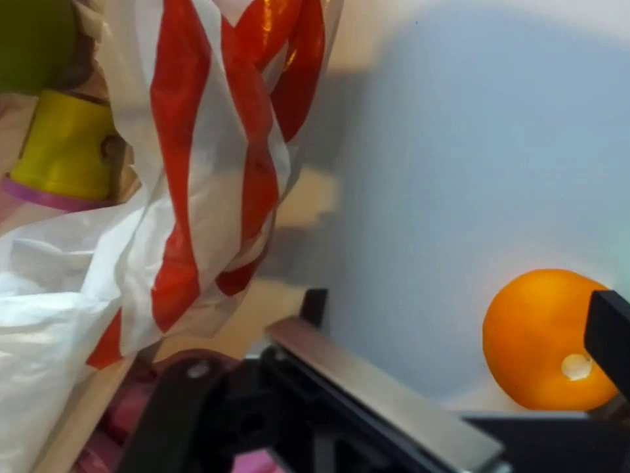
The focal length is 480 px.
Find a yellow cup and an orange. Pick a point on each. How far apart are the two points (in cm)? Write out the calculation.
Yellow cup: at (71, 147), depth: about 24.3 cm
Orange: at (537, 342), depth: about 24.2 cm
Offset in the image plane: about 25.4 cm
Depth offset = 24.3 - 24.2 = 0.1 cm
Straight-line distance = sqrt(offset in the image plane^2 + depth offset^2) = sqrt(25.4^2 + 0.1^2) = 25.4 cm
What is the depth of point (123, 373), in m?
0.273
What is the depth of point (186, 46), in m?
0.168
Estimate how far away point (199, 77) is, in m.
0.173
